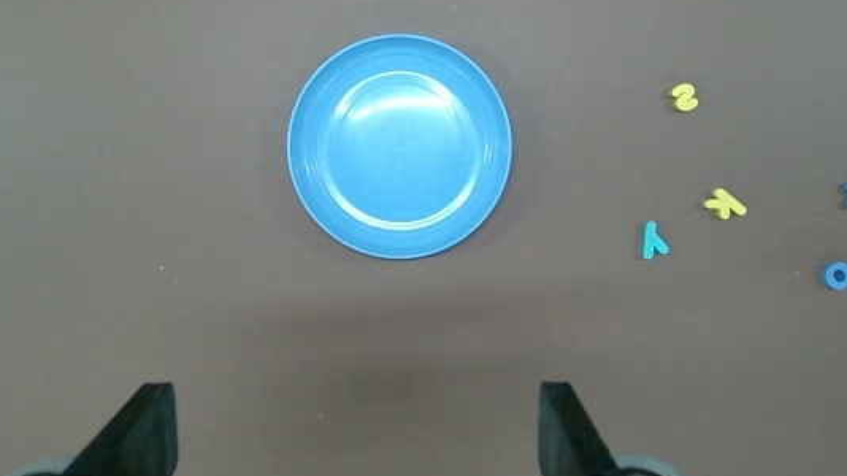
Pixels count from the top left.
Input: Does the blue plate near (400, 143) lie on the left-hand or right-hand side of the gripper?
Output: Right.
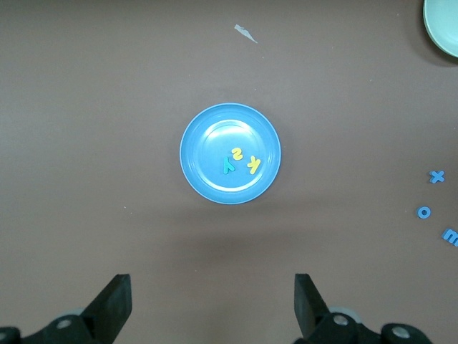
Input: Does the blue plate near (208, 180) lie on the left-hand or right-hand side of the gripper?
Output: Left.
